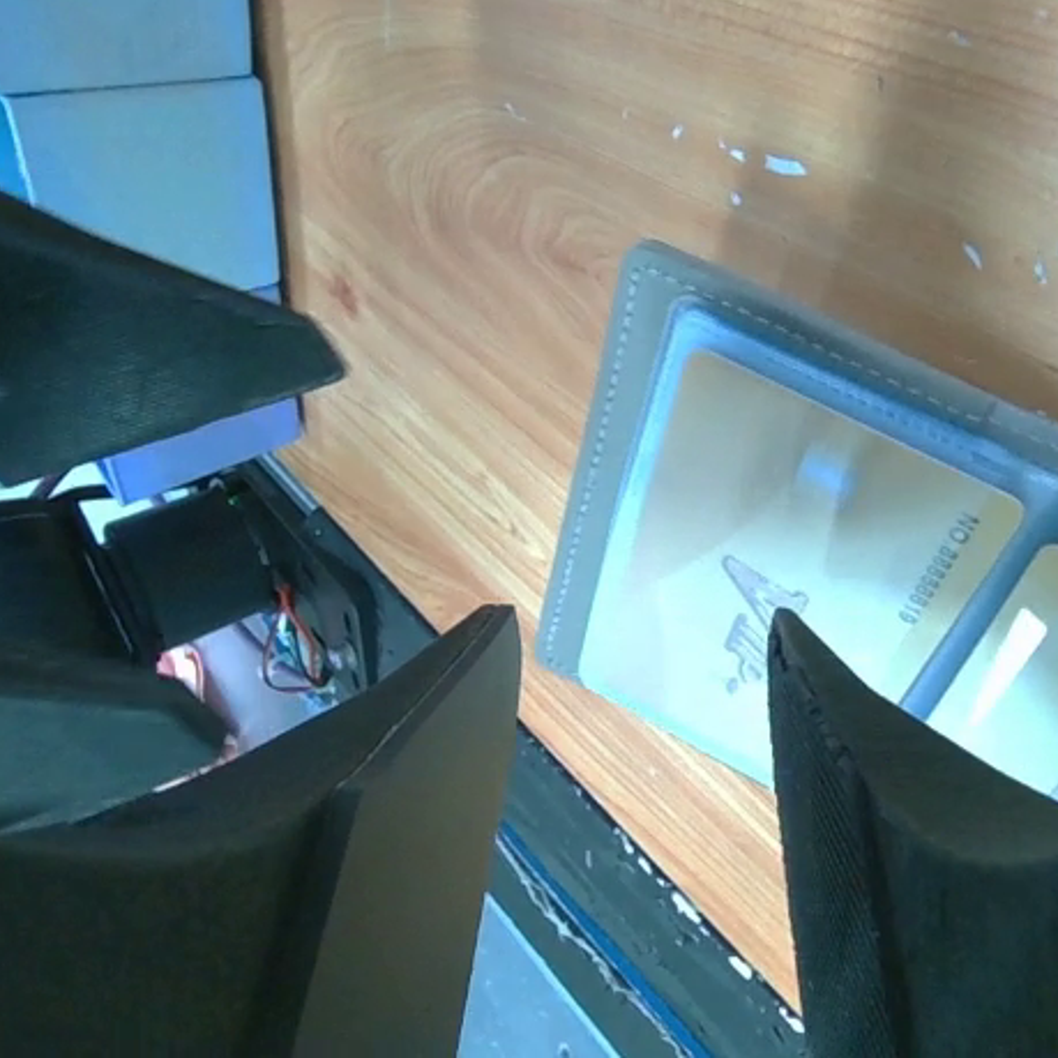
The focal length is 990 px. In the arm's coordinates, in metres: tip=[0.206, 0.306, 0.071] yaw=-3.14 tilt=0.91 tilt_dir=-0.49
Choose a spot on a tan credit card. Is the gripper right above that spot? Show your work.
Tan credit card: pixel (800, 517)
Spot straight below the gripper: (761, 567)
Offset right in the image: about 0.005 m
Offset up in the image: about 0.011 m
Image right, in the arm's axes = (cos(yaw), sin(yaw)) = (cos(-3.14), sin(-3.14)) = (-1.000, -0.002)
Image up, in the arm's axes = (-sin(yaw), cos(yaw)) = (0.002, -1.000)
Move = offset right * image right + offset up * image up = 0.005 * (-1.000, -0.002) + 0.011 * (0.002, -1.000) = (-0.005, -0.011) m
New position = tip + move = (0.206, 0.306) + (-0.005, -0.011) = (0.201, 0.295) m
Length of the move = sqrt((-0.005)^2 + (-0.011)^2) = 0.012 m
Lined up (within 0.02 m)? 0.012 < 0.02, so yes
